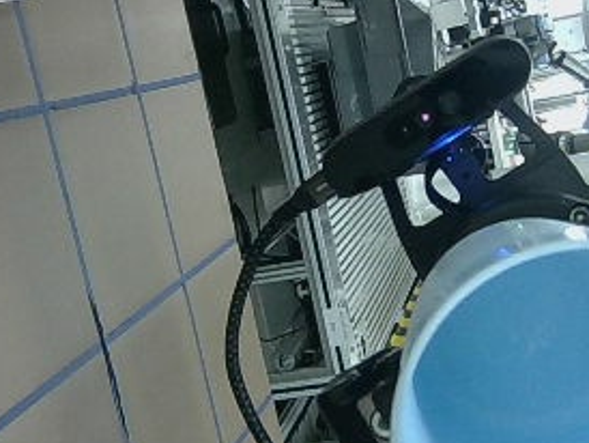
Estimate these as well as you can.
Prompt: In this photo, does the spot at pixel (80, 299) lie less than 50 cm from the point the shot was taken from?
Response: no

